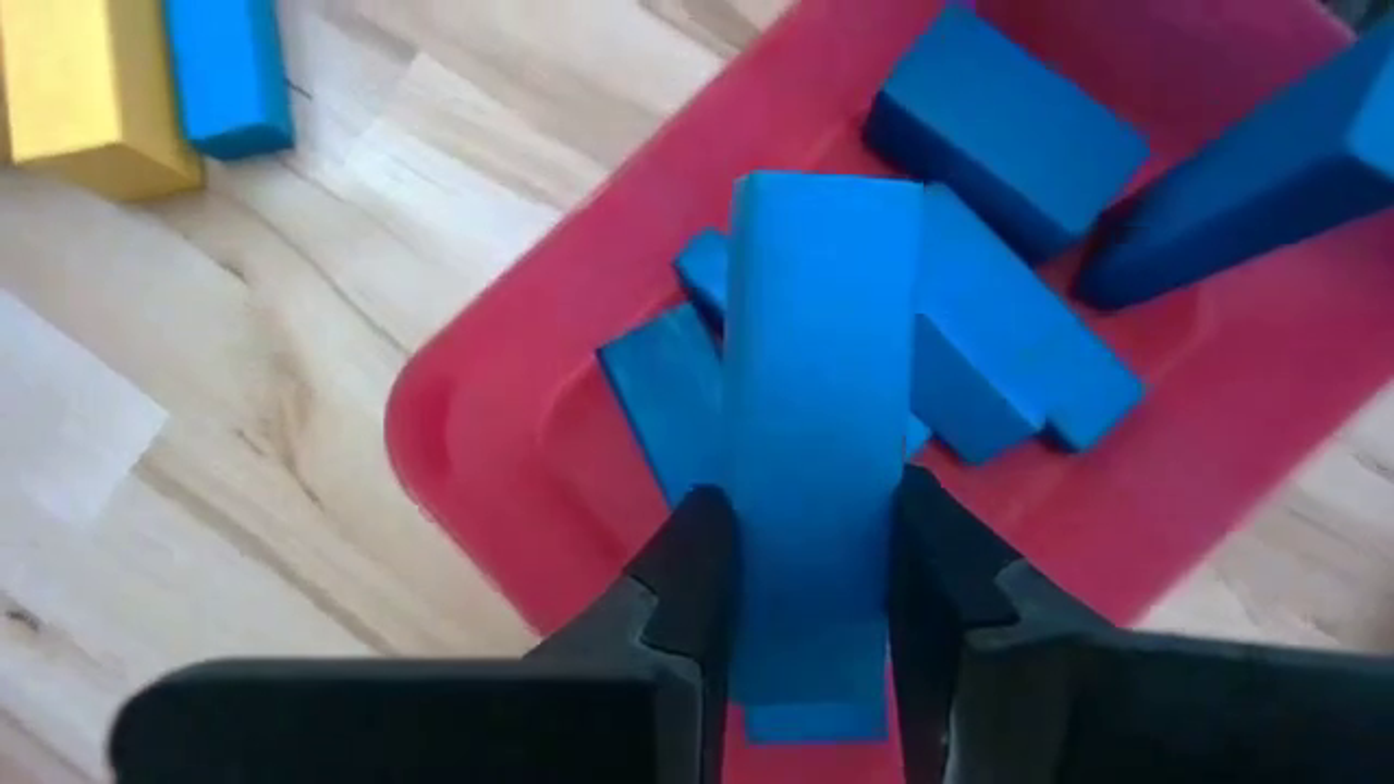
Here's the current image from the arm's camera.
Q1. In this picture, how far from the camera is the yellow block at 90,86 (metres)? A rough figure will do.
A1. The camera sees the yellow block at 90,86 at a depth of 0.19 m.

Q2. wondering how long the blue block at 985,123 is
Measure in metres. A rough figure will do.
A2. The overall length of the blue block at 985,123 works out to 0.06 m.

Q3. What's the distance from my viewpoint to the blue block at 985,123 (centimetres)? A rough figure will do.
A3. The blue block at 985,123 appears at a camera distance of 17 cm.

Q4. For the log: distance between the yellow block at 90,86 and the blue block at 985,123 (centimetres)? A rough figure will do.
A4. In the real scene, the yellow block at 90,86 and the blue block at 985,123 are separated by 23 cm, point to point.

